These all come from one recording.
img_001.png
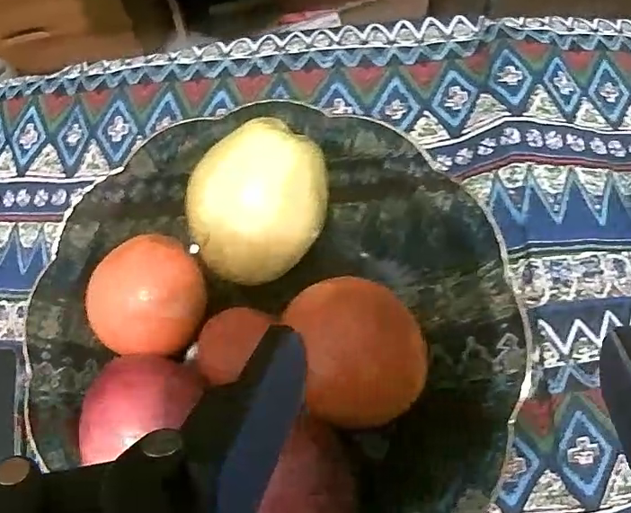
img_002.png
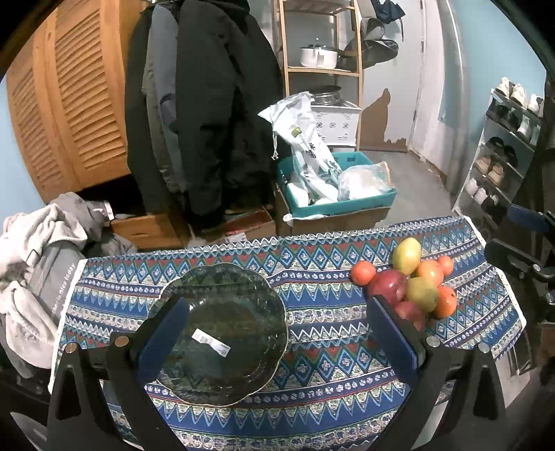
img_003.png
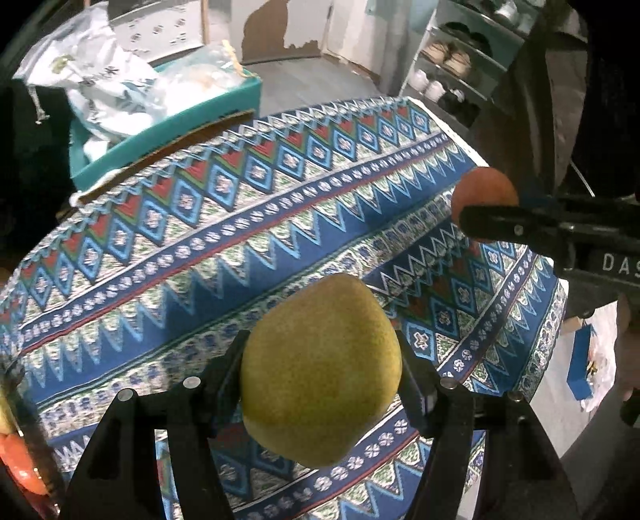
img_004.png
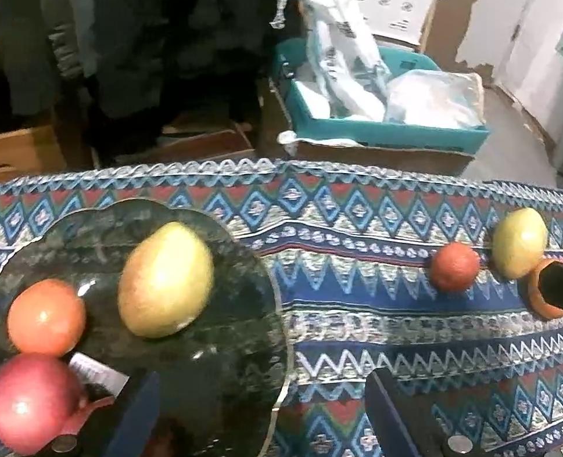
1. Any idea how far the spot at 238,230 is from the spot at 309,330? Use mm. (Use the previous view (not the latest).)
142 mm
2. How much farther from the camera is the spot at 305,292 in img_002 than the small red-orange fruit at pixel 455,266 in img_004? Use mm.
69 mm
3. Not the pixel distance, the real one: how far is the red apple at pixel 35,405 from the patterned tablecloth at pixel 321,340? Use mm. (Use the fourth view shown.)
194 mm
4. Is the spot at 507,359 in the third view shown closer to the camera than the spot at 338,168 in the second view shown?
yep
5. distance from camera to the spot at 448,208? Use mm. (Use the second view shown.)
1083 mm
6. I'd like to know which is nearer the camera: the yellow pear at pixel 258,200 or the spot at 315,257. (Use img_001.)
the yellow pear at pixel 258,200
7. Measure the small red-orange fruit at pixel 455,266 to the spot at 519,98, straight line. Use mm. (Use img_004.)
1808 mm
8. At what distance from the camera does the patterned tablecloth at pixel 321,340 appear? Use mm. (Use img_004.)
241 mm
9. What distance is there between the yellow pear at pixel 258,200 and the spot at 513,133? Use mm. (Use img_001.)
138 mm
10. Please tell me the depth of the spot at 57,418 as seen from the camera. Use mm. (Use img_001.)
249 mm
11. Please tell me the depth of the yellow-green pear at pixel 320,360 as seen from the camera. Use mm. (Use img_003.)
73 mm
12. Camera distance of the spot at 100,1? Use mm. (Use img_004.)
360 mm
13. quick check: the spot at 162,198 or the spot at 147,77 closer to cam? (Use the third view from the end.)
the spot at 147,77
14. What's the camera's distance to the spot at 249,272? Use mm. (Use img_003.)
186 mm
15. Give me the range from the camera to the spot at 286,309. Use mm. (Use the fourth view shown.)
253 mm
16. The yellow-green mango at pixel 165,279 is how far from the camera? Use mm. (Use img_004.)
214 mm
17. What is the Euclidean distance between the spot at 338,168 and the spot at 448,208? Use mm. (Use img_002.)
1039 mm
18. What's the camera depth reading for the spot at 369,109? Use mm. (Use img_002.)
1369 mm
